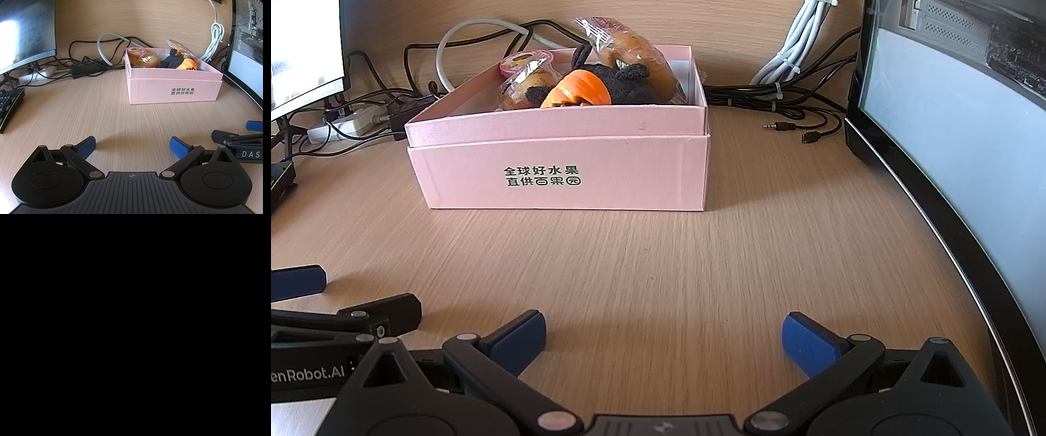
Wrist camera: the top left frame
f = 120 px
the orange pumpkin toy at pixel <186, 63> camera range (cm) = 21.1
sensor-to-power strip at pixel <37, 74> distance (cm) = 33.6
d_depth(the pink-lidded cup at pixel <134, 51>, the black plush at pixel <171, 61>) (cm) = 6.7
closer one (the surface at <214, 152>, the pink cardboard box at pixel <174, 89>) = surface at <214, 152>
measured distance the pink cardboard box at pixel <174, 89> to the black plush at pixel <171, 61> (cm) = 7.2
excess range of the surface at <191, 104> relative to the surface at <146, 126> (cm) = 4.4
